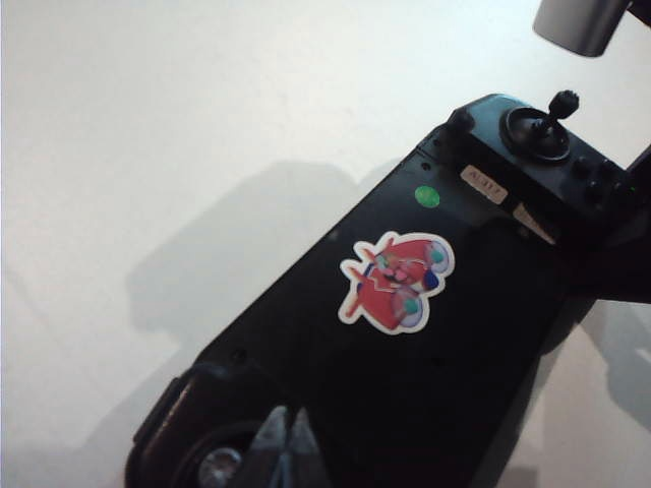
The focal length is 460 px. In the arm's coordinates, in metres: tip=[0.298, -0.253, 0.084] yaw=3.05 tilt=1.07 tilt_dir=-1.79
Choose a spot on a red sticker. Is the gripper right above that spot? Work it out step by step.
Red sticker: pixel (397, 282)
Going straight down, the gripper lands at: (259, 461)
Gap right in the picture ≈ 0.037 m
Gap up in the picture ≈ 0.053 m
Picture right, in the arm's axes = (cos(yaw), sin(yaw)) = (cos(3.05), sin(3.05)) = (-0.996, 0.091)
Picture up, in the arm's axes = (-sin(yaw), cos(yaw)) = (-0.091, -0.996)
Move = gap right × picture right + gap up × picture up = 0.037 × (-0.996, 0.091) + 0.053 × (-0.091, -0.996) = (-0.042, -0.049) m
New position = tip + move = (0.298, -0.253) + (-0.042, -0.049) = (0.256, -0.302) m
Distance to move = √((-0.042)² + (-0.049)²) = 0.065 m
Lined up (within 0.02 m)? 0.065 ≥ 0.02, so no
